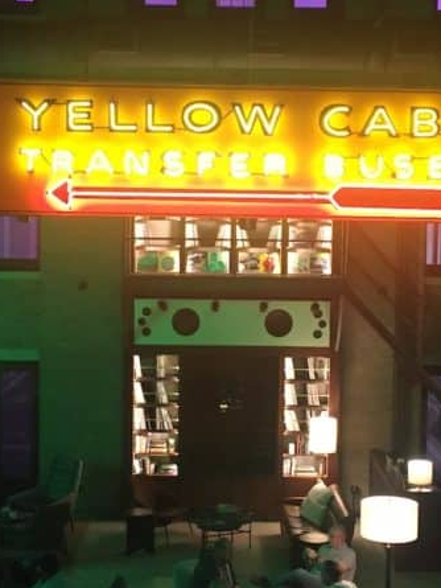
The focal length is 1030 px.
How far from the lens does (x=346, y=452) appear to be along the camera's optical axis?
15.8 m

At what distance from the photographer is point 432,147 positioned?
6.67m

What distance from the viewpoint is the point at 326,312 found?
51.4 feet

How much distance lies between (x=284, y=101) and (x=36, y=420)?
34.2 feet

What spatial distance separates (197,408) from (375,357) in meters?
2.86

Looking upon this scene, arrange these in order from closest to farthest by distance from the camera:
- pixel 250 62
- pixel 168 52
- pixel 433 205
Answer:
pixel 433 205 < pixel 250 62 < pixel 168 52

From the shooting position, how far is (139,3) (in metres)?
15.0

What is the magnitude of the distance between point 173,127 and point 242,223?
9.05 metres

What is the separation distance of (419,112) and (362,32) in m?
8.82

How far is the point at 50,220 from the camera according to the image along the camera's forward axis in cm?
1557

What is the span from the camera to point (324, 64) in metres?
15.0

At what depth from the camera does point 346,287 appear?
50.6 feet

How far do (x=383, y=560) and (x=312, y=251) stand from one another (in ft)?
15.4

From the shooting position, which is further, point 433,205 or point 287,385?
point 287,385

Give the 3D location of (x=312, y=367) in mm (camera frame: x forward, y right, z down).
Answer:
(15999, 1433, 1151)

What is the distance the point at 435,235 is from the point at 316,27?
3581 mm

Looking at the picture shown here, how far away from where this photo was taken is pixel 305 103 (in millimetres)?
6696

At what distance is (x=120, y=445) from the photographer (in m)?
15.8

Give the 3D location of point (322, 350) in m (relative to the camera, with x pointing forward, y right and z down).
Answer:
(15.73, 1.57, 0.87)

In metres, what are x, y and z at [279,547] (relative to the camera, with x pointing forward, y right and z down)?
(14.46, 0.83, 3.57)

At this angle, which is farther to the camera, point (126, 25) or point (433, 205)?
point (126, 25)

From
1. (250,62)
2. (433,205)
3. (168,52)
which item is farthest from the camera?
(168,52)

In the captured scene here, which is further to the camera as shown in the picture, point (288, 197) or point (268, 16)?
point (268, 16)
